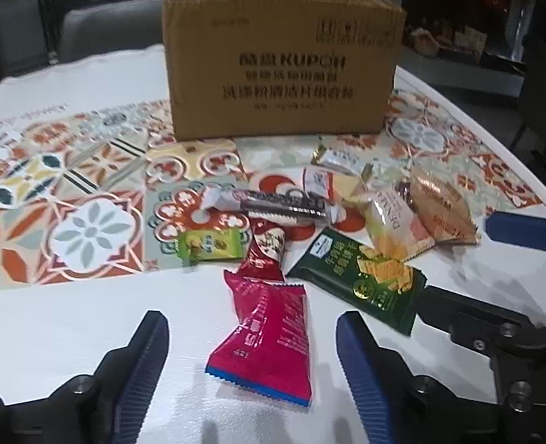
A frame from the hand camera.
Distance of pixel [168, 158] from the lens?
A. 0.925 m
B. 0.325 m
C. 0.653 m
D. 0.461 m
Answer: B
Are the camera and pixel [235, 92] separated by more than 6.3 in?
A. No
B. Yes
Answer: B
